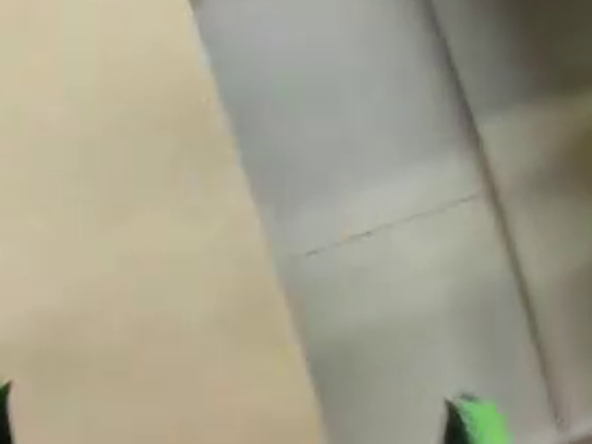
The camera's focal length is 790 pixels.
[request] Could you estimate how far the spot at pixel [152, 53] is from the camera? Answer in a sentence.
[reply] From the viewpoint of this photo, the spot at pixel [152, 53] is 0.200 m away.
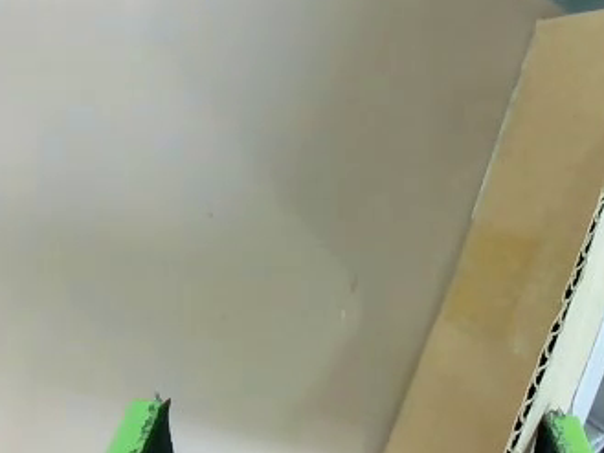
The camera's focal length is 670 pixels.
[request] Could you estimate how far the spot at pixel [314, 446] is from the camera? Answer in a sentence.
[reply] From the viewpoint of this photo, the spot at pixel [314, 446] is 0.309 m away.
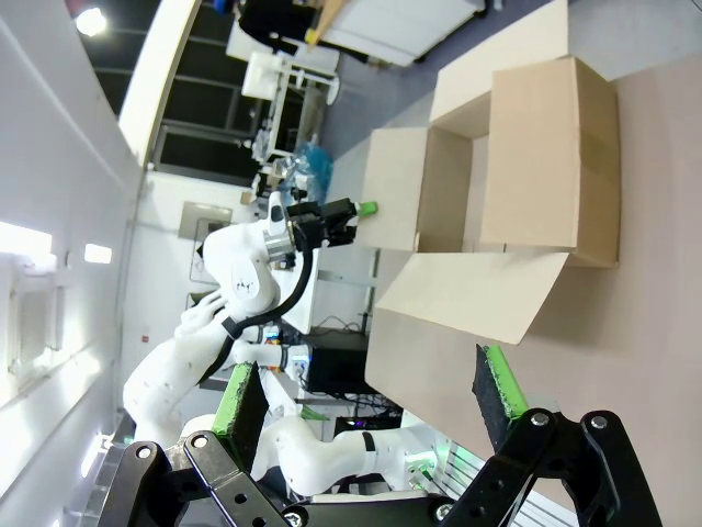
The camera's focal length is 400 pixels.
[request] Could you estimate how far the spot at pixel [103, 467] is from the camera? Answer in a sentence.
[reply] From the viewpoint of this photo, the spot at pixel [103, 467] is 3.416 m away.
